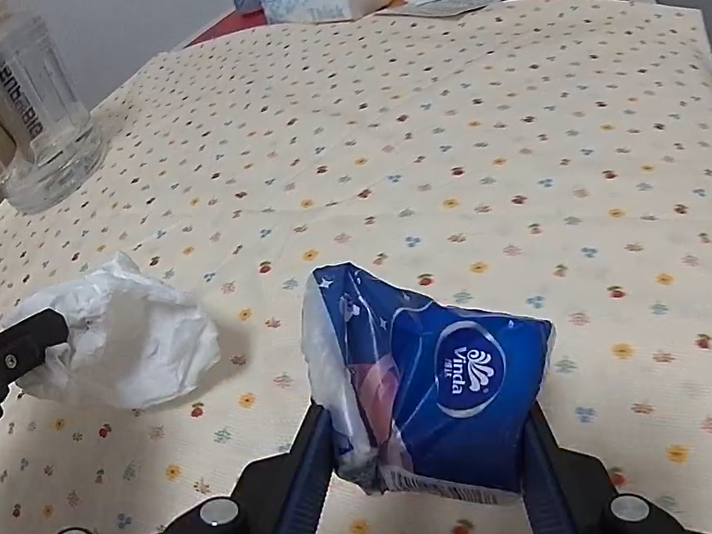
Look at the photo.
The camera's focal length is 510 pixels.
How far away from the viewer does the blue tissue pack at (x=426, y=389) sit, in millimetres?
About 116 mm.
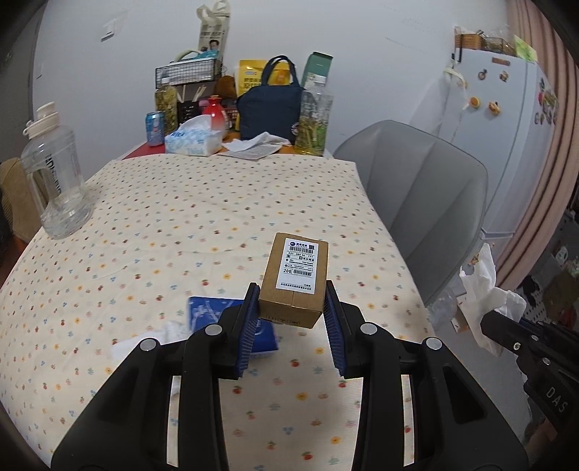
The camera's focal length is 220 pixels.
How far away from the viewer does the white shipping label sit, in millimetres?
About 111 mm.
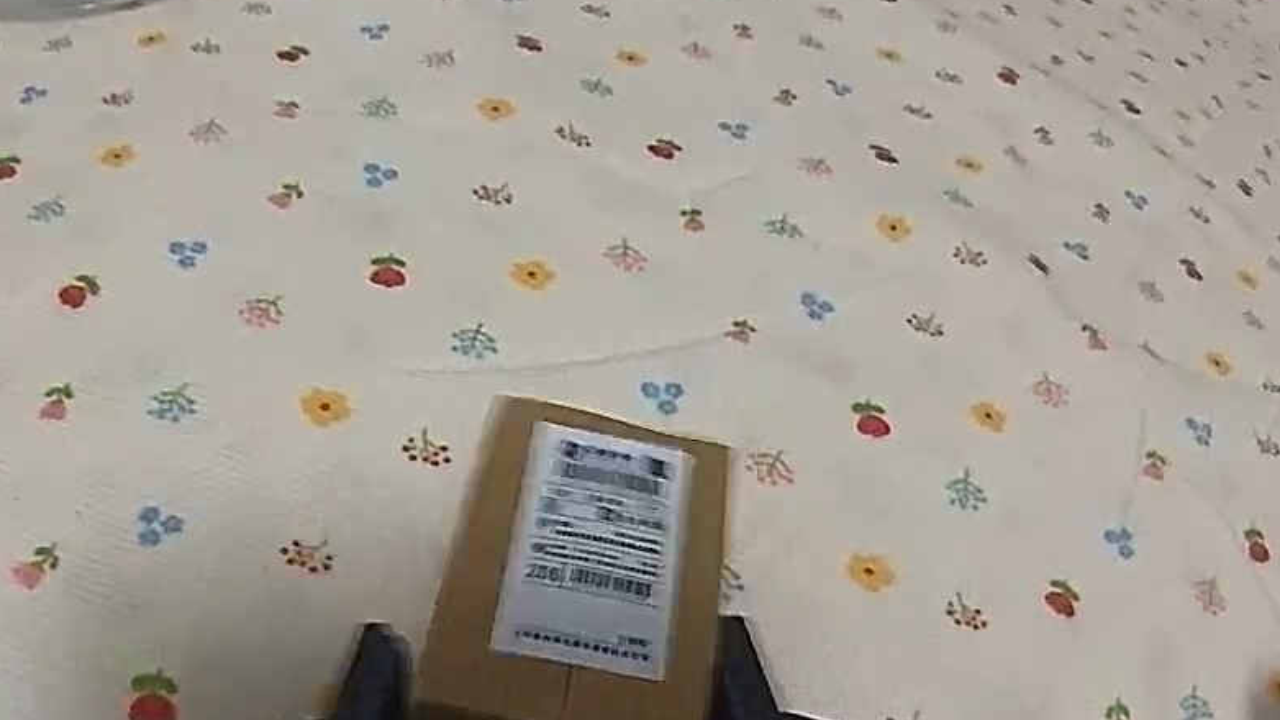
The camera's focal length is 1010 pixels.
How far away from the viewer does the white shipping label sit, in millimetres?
About 116 mm.
